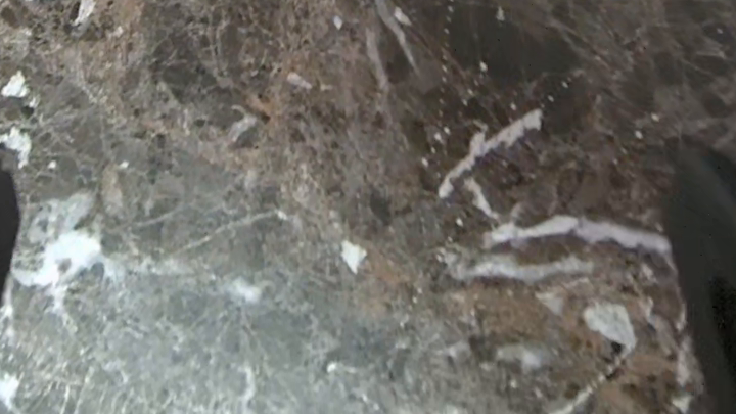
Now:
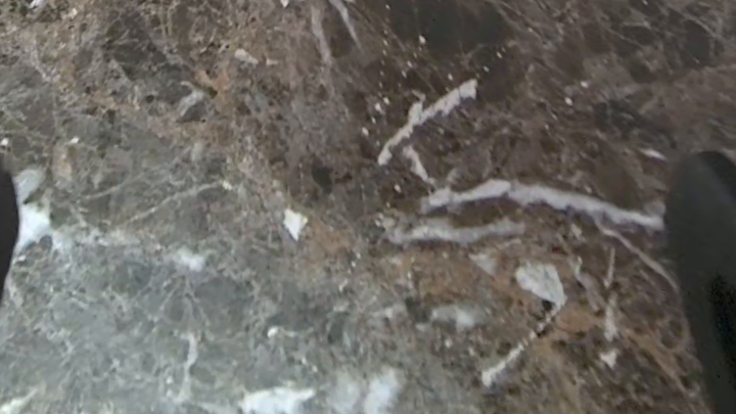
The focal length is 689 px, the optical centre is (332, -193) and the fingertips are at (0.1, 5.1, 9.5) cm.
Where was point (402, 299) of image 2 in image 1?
[465, 337]
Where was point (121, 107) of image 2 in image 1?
[171, 131]
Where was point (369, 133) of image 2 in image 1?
[429, 164]
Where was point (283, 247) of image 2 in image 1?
[341, 281]
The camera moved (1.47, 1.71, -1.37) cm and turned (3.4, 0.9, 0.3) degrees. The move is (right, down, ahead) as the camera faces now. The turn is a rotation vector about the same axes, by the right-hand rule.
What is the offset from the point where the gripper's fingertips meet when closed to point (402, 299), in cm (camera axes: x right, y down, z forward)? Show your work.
Match in image 1: (465, 337)
Lens distortion: small
Corrected for the turn = (465, 337) rotated by (-3.4, -0.9, -0.3) degrees = (463, 403)
Shift in y = 403 − 299 = 104 px
Pixels from centre = 403 − (-193) = 596 px
Depth = (focal length × move down − pixels from centre × move ahead) ÷ shift = (689 × 1.71 − 596 × (-1.37)) ÷ 104 = (1178.19 − (-816.52)) ÷ 104 = 1994.71 ÷ 104 = 19.2 cm
Right of the camera ≈ 2.0 cm
Down from the camera ≈ 12.8 cm
Offset = (right, down, depth) − fingertips = (2.0, 12.8, 19.2) − (0.1, 5.1, 9.5) = (1.9, 7.7, 9.7) cm
Between the fingers? no
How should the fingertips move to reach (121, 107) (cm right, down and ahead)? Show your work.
Match in image 1: (171, 131)
Lens distortion: small
Corrected for the turn = (171, 131) rotated by (-3.4, -0.9, -0.3) degrees = (156, 185)
Shift in y = 185 − 107 = 78 px
Pixels from centre = 185 − (-193) = 378 px
Depth = (focal length × move down − pixels from centre × move ahead) ÷ shift = (689 × 1.71 − 378 × (-1.37)) ÷ 78 = (1178.19 − (-517.86)) ÷ 78 = 1696.05 ÷ 78 = 21.7 cm
Right of the camera ≈ -6.7 cm
Down from the camera ≈ 8.9 cm
Offset = (right, down, depth) − fingertips = (-6.7, 8.9, 21.7) − (0.1, 5.1, 9.5) = (-6.8, 3.8, 12.2) cm
Between the fingers? no
